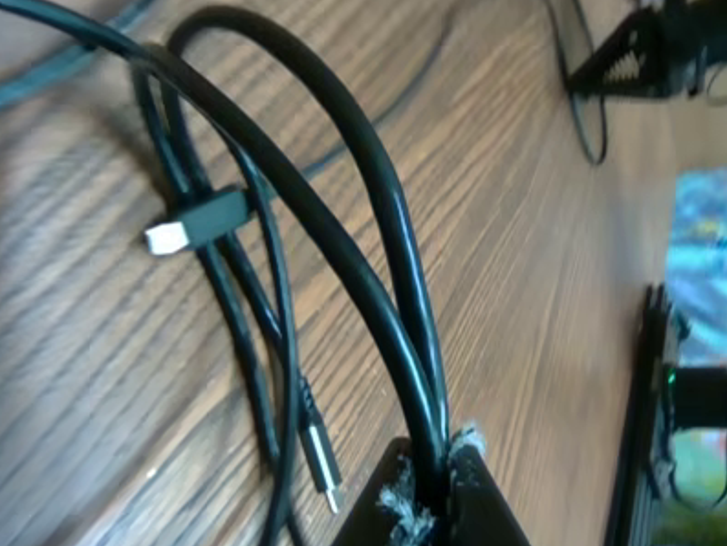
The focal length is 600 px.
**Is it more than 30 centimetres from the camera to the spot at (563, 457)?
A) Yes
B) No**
A)

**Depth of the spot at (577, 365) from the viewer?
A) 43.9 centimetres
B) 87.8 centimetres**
A)

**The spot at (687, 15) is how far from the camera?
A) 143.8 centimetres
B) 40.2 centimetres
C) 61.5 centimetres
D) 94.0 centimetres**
B)

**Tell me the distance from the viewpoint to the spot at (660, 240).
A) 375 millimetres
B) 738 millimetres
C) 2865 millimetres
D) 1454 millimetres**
B)

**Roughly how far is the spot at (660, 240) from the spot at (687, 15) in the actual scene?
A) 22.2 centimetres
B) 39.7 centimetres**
B)

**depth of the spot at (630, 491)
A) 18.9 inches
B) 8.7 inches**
A)

